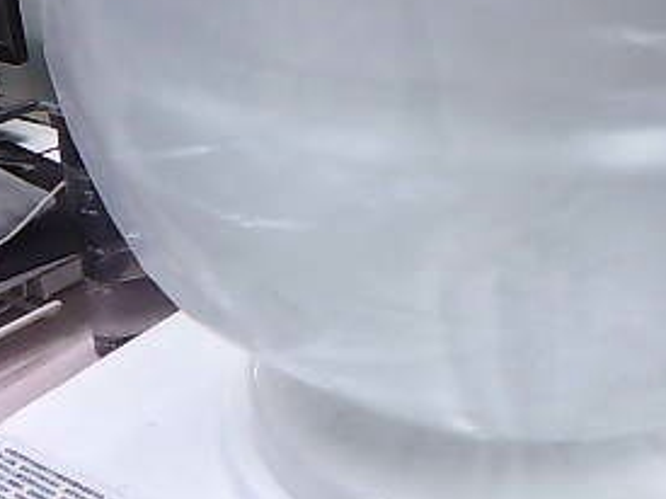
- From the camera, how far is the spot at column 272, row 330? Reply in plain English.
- Looks like 26.3 cm.
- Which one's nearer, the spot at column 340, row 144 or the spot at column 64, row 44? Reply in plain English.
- The spot at column 340, row 144 is closest.
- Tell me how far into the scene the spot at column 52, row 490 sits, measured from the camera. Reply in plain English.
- About 36.4 cm from the camera.
